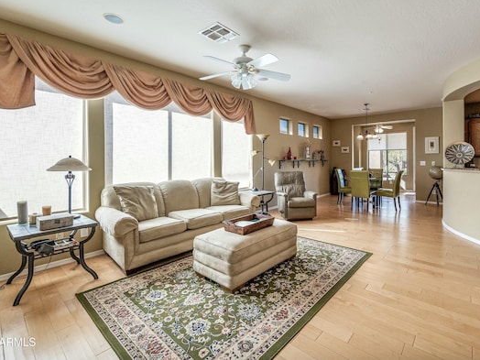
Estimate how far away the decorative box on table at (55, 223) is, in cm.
240.1
